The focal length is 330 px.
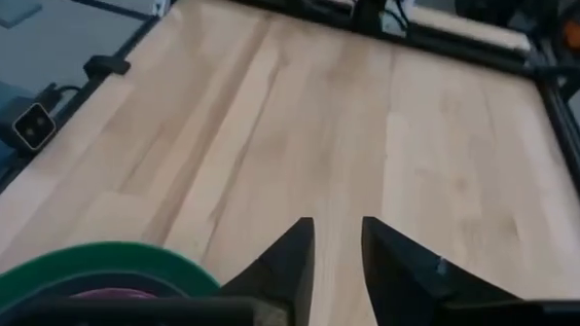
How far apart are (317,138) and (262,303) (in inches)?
17.47

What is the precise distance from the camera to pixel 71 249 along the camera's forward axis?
29.2cm

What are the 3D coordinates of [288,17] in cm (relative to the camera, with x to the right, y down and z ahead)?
(-0.2, -28.4, 66.3)

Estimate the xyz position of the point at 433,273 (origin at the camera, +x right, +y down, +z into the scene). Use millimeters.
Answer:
(29, 22, 66)

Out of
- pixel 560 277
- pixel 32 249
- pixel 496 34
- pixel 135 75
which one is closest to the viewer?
pixel 32 249

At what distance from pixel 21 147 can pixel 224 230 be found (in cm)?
25.1

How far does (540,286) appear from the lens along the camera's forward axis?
0.378 metres

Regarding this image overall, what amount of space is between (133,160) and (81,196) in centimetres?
6.8

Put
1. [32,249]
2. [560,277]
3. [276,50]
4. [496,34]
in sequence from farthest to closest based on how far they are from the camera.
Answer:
[496,34]
[276,50]
[560,277]
[32,249]

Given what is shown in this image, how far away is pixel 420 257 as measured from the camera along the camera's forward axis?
0.241 feet

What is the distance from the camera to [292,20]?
66.0 centimetres

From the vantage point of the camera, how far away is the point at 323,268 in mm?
359

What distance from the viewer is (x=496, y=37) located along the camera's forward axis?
28.68 inches

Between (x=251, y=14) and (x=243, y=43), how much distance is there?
0.328ft

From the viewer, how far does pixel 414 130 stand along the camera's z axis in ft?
1.687

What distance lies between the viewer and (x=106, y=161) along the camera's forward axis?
40.6 cm

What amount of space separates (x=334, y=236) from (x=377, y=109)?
0.792 ft

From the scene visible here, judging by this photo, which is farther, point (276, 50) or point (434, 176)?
point (276, 50)

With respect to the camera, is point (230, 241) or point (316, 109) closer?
point (230, 241)

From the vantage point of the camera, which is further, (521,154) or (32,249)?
(521,154)

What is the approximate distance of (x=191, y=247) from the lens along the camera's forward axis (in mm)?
355

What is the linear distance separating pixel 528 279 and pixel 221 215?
37.3 cm

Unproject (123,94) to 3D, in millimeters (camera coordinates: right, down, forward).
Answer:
(-232, -96, 479)
